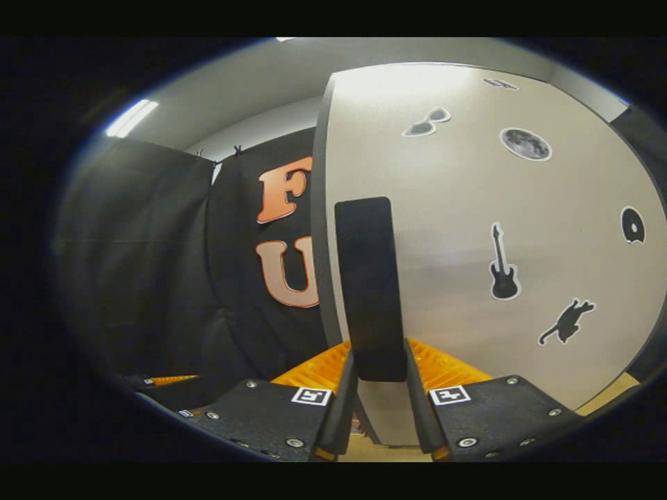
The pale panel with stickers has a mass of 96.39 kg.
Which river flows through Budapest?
The Danube
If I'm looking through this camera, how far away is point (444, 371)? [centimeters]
roughly 8.1 cm
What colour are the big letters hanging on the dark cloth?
Orange
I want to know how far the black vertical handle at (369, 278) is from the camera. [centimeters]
roughly 11.4 cm
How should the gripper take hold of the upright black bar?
Close the fingers on its two sides
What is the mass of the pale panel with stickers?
The pale panel has a mass of 96.39 kg.
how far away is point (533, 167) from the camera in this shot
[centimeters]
roughly 9.8 cm
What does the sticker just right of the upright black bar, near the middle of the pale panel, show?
An electric guitar
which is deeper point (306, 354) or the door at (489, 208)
point (306, 354)
